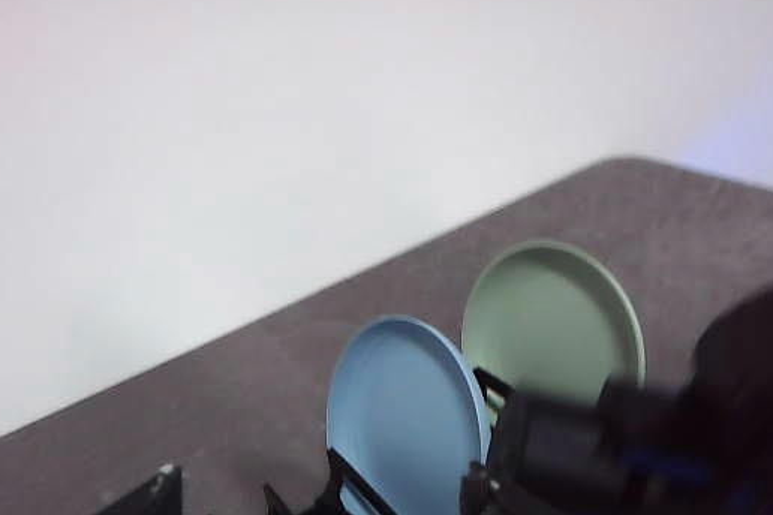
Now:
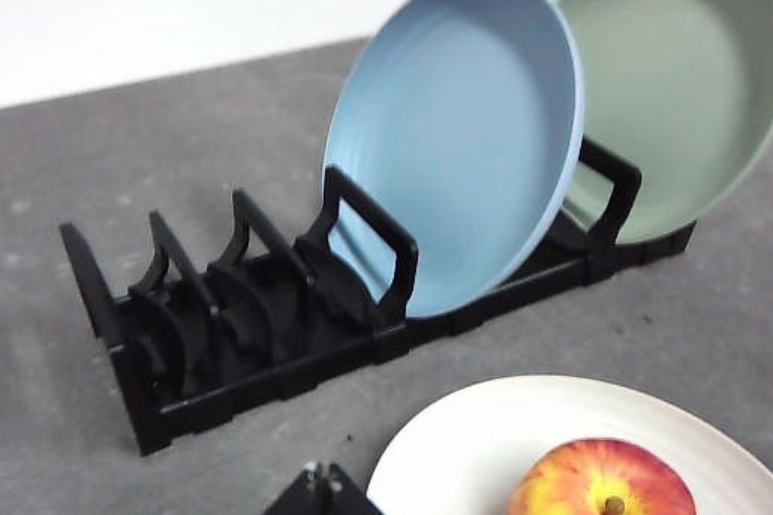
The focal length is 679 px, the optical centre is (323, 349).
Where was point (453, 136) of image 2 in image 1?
[411, 423]
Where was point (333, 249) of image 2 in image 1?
[344, 504]
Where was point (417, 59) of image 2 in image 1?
[376, 366]
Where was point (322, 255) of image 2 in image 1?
[337, 513]
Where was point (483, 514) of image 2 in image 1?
out of view
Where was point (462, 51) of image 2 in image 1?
[405, 364]
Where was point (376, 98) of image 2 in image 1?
[354, 391]
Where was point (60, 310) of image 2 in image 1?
out of view
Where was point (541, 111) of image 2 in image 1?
[463, 414]
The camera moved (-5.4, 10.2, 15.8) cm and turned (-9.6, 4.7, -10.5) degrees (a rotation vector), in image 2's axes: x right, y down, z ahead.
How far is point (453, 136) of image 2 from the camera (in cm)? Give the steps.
Match in image 1: (411, 423)
Lens distortion: small
Corrected for the turn = (411, 423) rotated by (9.6, -4.7, 10.5) degrees = (350, 319)
Parallax in y = 319 - 136 = 183 px
Pixels from centre = 319 - 349 = -30 px
Depth = (focal length * move down - pixels from centre * move ahead) / parallax = (679 * 10.2 - (-30) * 15.8) / 183 = (6925.8 - (-474)) / 183 = 7399.8 / 183 = 40.4 cm
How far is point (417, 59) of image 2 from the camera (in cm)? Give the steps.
Match in image 1: (376, 366)
Lens distortion: small
Corrected for the turn = (376, 366) rotated by (9.6, -4.7, 10.5) degrees = (327, 257)
Parallax in y = 257 - 59 = 198 px
Pixels from centre = 257 - 349 = -92 px
Depth = (focal length * move down - pixels from centre * move ahead) / parallax = (679 * 10.2 - (-92) * 15.8) / 198 = (6925.8 - (-1453.6)) / 198 = 8379.4 / 198 = 42.3 cm
